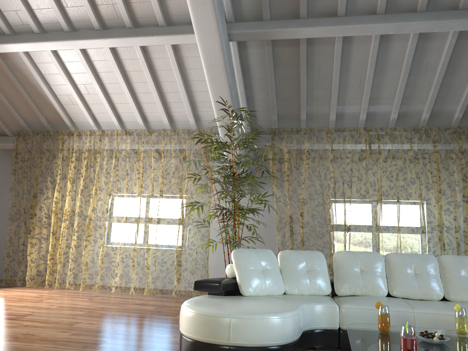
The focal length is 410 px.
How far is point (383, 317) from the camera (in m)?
2.552
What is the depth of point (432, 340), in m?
2.357
